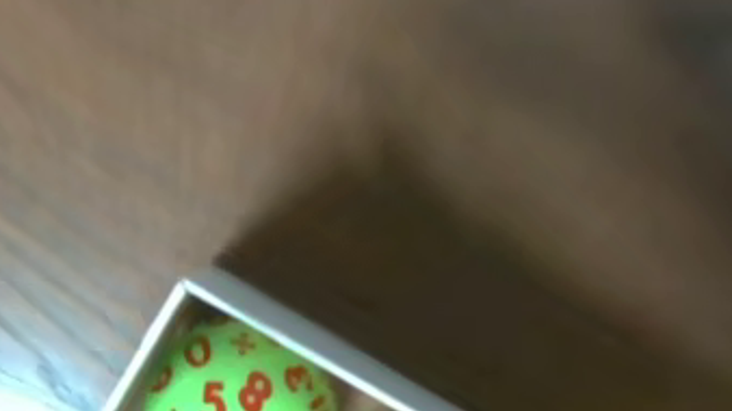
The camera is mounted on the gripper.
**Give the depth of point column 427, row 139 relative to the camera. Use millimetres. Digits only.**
287

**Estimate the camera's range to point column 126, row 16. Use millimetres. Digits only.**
270

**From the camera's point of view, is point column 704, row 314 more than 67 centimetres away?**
No.

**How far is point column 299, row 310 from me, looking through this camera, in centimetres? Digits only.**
27.6

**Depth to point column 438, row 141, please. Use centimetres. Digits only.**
28.8

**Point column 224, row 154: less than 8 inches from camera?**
No.

